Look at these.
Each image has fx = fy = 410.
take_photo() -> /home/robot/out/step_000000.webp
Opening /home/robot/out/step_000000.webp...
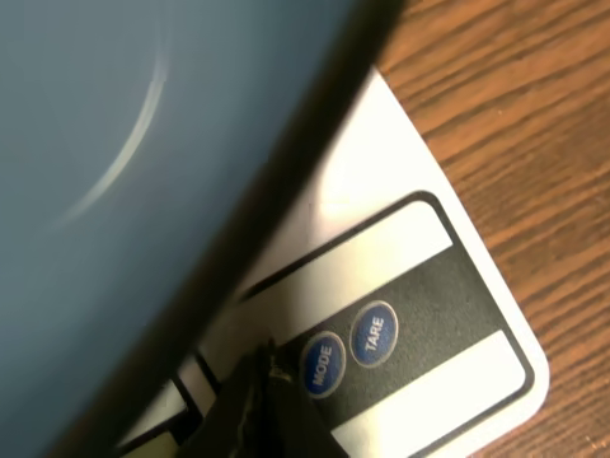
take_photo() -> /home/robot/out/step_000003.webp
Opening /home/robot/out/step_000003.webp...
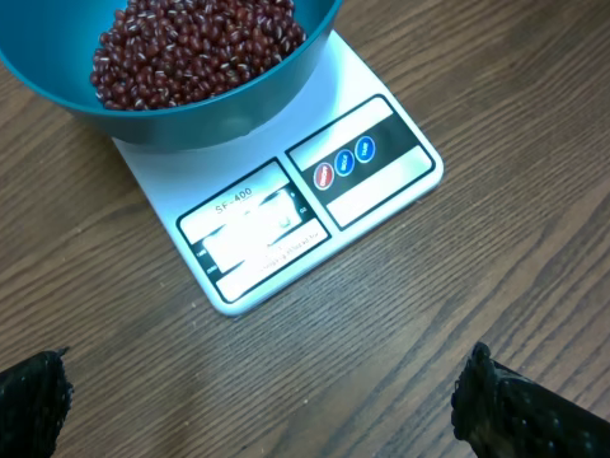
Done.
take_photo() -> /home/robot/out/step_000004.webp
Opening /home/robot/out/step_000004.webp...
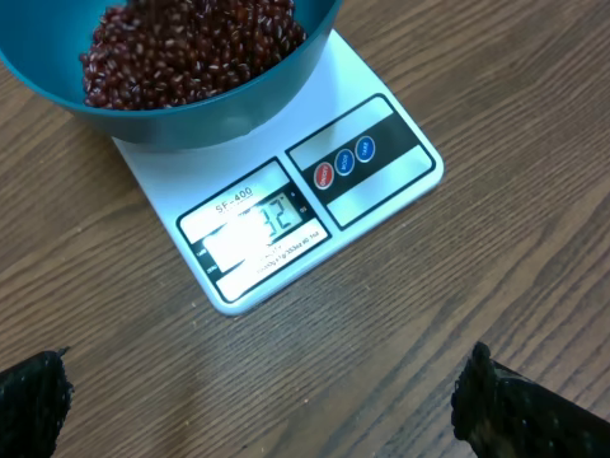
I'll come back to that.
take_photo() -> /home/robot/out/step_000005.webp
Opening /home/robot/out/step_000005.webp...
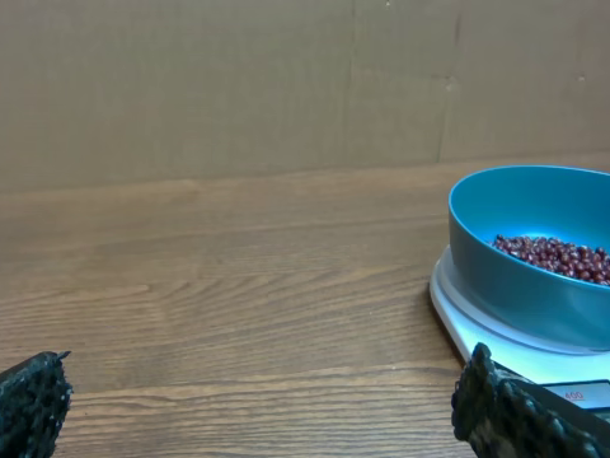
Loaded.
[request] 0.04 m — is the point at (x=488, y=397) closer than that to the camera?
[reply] No
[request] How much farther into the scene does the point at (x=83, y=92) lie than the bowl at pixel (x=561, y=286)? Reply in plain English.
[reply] 0.284 m.
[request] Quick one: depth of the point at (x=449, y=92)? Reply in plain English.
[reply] About 0.603 m from the camera.
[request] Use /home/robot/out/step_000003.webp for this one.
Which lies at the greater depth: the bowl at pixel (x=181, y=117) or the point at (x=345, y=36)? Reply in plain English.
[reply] The point at (x=345, y=36) is further away.
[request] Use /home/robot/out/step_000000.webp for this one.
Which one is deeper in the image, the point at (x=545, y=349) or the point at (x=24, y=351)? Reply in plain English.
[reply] The point at (x=545, y=349).
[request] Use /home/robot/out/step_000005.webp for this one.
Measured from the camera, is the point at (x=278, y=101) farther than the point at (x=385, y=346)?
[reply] Yes
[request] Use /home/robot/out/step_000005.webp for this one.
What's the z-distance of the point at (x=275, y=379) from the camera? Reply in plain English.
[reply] Around 0.294 m.
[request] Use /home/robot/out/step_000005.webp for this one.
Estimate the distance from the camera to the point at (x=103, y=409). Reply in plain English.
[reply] 0.267 m from the camera.
